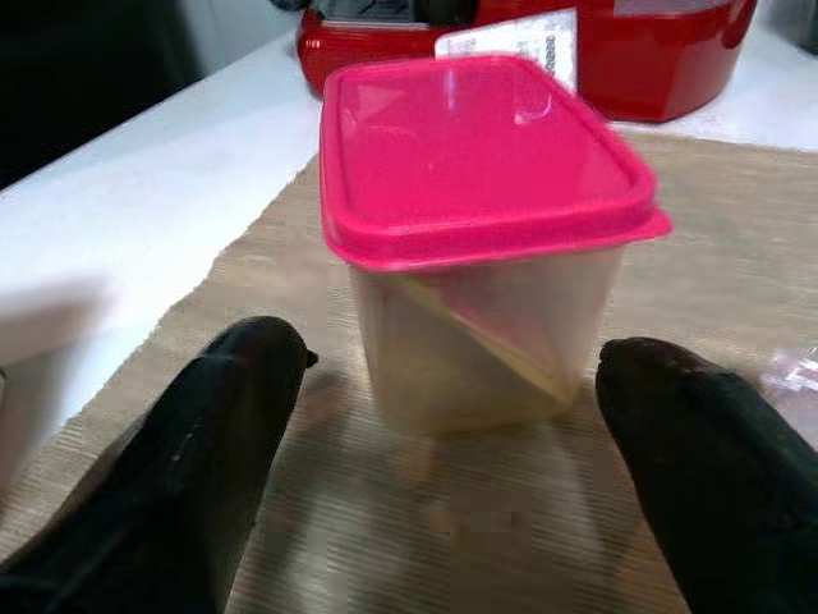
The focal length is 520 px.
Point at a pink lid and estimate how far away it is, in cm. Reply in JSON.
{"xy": [462, 160], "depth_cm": 10.2}
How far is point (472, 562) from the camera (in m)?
0.10
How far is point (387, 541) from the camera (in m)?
0.10
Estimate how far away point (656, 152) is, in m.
0.22
